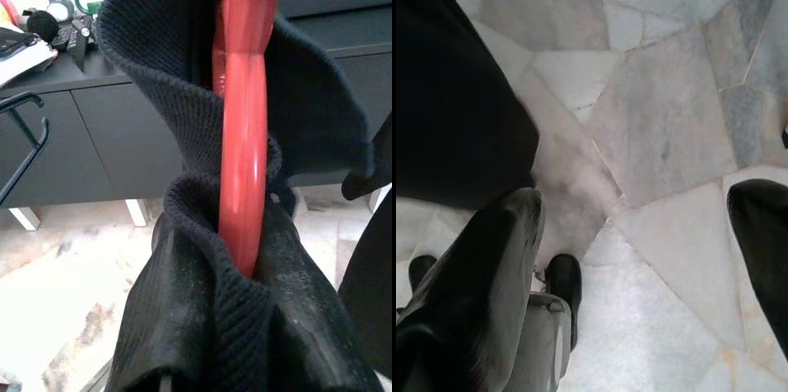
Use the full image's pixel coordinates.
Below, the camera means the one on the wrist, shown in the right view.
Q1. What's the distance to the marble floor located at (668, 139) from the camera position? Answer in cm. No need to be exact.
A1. roughly 64 centimetres

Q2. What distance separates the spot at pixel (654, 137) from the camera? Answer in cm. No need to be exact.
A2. roughly 63 centimetres

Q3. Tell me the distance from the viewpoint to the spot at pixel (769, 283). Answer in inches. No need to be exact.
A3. roughly 3 inches

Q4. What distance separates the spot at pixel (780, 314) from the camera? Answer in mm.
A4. roughly 75 millimetres

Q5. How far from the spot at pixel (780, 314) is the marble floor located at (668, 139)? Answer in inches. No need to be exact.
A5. roughly 23 inches

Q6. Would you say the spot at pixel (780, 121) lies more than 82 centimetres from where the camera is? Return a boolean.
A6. false

